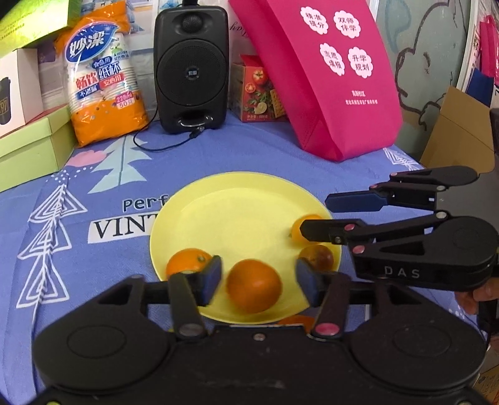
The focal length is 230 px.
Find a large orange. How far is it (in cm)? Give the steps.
Position in the image: (253, 284)
Endpoints: (228, 275), (278, 299)
Apparent size = √((278 - 228)² + (299 - 275)²) = 55 px
Actual size ≈ 4.0 cm
Distance from the camera = focal length × actual size / apparent size = 230 × 4.0 / 55 = 16.7 cm
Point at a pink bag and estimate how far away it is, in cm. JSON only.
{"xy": [321, 51], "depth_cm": 34.1}
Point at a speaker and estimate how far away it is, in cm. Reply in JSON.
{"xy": [191, 35], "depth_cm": 28.5}
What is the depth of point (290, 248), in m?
0.227
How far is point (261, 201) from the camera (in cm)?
27.7
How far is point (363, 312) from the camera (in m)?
0.173
